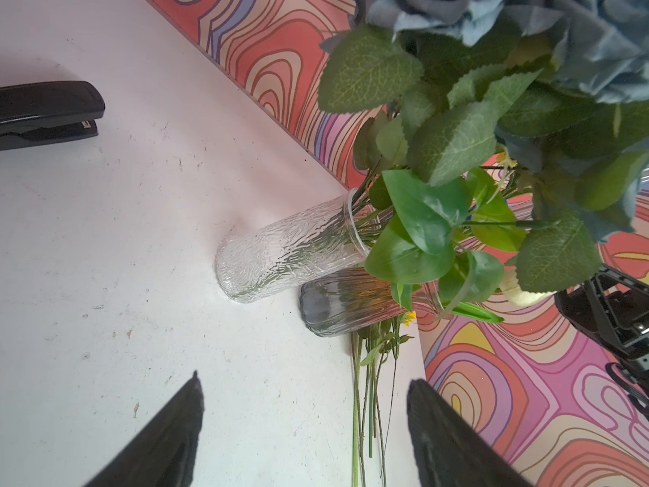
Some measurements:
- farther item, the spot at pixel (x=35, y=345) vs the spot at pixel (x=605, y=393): The spot at pixel (x=605, y=393).
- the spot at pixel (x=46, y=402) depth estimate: 19.0 cm.
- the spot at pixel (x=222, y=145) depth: 40.7 cm.
